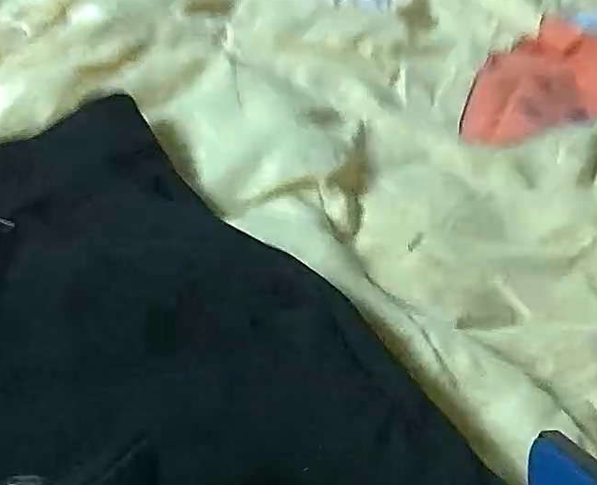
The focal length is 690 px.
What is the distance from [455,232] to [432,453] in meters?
0.10

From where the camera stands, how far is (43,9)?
0.36m

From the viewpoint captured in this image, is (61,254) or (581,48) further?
(581,48)

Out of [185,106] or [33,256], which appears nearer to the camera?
[33,256]

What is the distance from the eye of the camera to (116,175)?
0.833ft

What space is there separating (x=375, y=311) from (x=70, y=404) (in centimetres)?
10.2

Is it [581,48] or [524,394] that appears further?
[581,48]

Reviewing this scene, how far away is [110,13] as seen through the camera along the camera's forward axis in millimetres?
353

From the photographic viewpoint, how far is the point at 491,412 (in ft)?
0.66

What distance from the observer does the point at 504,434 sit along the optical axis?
0.642ft

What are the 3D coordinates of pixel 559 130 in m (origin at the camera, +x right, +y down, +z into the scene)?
(0.124, -0.055, 0.313)

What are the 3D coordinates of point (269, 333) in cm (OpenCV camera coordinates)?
(-0.9, 2.7, 20.6)

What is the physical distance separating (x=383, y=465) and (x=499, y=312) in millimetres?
76

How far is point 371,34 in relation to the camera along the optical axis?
0.36m

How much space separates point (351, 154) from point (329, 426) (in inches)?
5.17

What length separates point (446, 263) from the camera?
24.5 cm

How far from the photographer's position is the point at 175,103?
0.992ft
